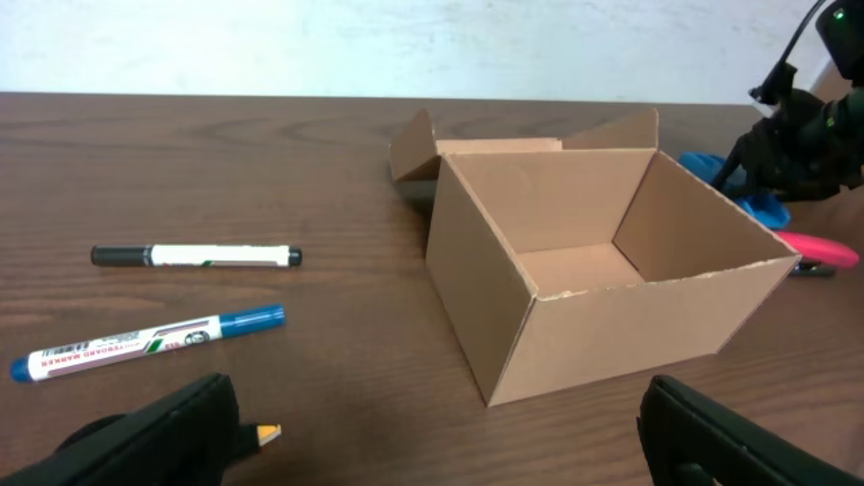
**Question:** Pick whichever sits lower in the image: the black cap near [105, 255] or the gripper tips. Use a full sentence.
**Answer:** In the image, the gripper tips appear lower than the black cap near [105, 255].

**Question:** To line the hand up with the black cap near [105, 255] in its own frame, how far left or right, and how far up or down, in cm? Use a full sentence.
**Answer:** Aligning the claw with the black cap near [105, 255] in the end effector's frame takes 22.9 cm to the left and 6.8 cm down.

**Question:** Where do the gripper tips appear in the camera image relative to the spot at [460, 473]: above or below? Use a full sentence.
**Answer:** The gripper tips appear above the spot at [460, 473] in the camera image.

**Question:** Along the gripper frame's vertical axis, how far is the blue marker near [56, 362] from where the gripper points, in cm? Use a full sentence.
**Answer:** The up/down offset of the blue marker near [56, 362] from the tool axis, in gripper coordinates, is 9.0 cm down.

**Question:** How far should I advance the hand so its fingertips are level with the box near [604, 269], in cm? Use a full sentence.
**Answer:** The axial distance from the jaws to the box near [604, 269] is 26.5 cm.

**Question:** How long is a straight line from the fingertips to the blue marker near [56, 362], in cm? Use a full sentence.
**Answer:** From the end effector fingertips to the blue marker near [56, 362] it is 25.1 cm.

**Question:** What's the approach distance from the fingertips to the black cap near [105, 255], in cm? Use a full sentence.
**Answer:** Ignoring sideways offset, the black cap near [105, 255] is ahead of the fingertips along the gripper's axis by 19.6 cm.

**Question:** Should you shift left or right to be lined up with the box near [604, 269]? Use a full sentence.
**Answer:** The box near [604, 269] is positioned to the gripper's right.

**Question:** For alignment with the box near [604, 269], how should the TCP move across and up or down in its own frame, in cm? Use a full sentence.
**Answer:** The alignment correction needed for the box near [604, 269] in the gripper's own frame is 14.8 cm to the right and 11.8 cm down.

